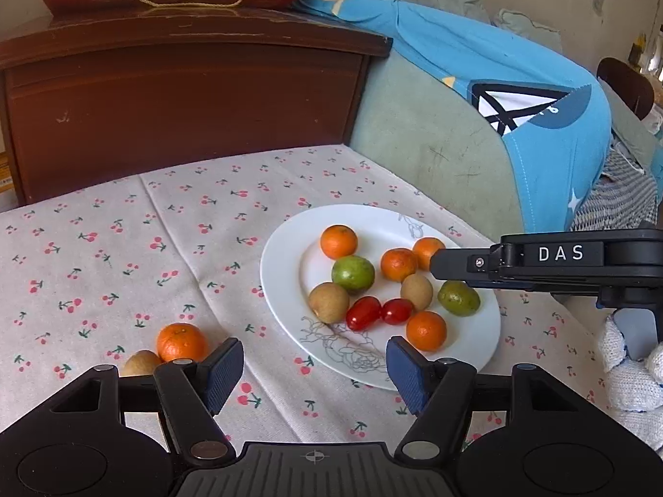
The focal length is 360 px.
The true width of the small brown kiwi-like fruit seen at 330,302 is 1.1 inches.
The tangerine seen at 179,338 lies at roughly 7.6 inches from the camera.
The Euclidean distance from the small brown kiwi-like fruit seen at 330,302 to the white plate seen at 295,264 measures 2.3 inches.
